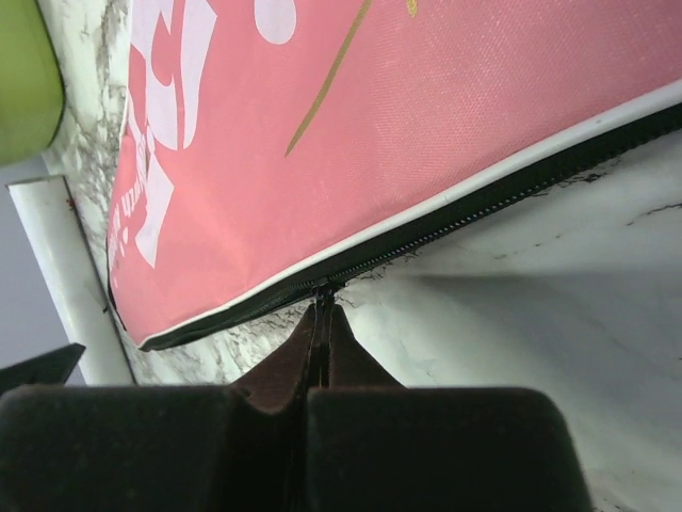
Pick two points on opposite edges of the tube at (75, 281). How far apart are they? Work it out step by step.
Real size ≈ 7.1 cm
Edges: (49, 291), (96, 275)
Apparent size = √((96 - 49)² + (291 - 275)²) = 50 px
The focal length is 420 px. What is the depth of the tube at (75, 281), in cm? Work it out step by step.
Distance = focal length × real size / apparent size = 420 × 7.1 / 50 = 59.6 cm
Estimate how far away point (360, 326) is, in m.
0.184
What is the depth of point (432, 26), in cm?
8.9
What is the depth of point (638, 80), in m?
0.068
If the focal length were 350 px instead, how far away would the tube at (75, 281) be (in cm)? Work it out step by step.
Distance = focal length × real size / apparent size = 350 × 7.1 / 50 = 49.7 cm
